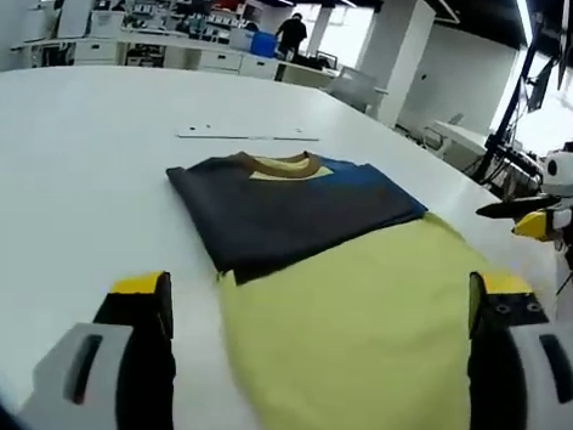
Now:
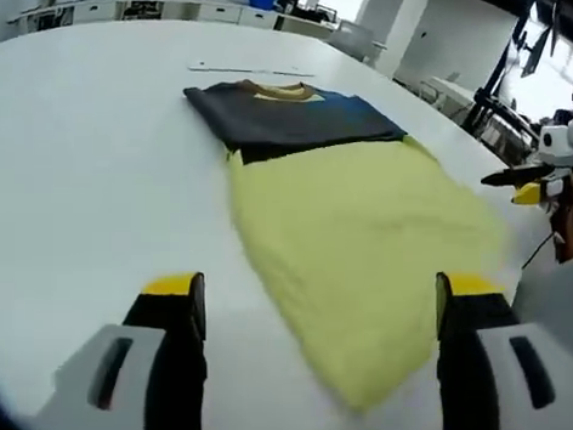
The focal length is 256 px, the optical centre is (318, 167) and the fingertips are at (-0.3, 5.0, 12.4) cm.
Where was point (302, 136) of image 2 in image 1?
[308, 235]
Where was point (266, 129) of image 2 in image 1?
[264, 231]
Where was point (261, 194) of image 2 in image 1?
[263, 330]
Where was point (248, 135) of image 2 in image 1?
[242, 246]
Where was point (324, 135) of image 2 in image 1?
[334, 229]
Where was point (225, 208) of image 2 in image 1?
[219, 348]
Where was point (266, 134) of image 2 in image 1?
[264, 240]
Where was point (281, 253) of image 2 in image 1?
[290, 410]
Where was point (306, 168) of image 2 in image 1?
[314, 278]
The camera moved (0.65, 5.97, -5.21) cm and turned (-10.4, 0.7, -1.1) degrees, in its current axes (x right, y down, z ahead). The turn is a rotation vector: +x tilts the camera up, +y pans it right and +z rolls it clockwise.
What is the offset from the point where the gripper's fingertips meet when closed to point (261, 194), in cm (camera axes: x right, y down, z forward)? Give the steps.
Match in image 1: (263, 330)
Lens distortion: too large to triangulate
Depth ≈ 21.6 cm
Right of the camera ≈ -4.9 cm
Down from the camera ≈ 2.4 cm
Offset = (right, down, depth) − fingertips = (-4.9, 2.4, 21.6) − (-0.3, 5.0, 12.4) = (-4.6, -2.6, 9.2) cm
Between the fingers? no
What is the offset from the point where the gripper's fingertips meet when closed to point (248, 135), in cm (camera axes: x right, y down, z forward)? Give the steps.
Match in image 1: (242, 246)
Lens distortion: too large to triangulate
Depth ≈ 25.6 cm
Right of the camera ≈ -7.2 cm
Down from the camera ≈ -3.3 cm
Offset = (right, down, depth) − fingertips = (-7.2, -3.3, 25.6) − (-0.3, 5.0, 12.4) = (-6.9, -8.3, 13.2) cm
Between the fingers? no
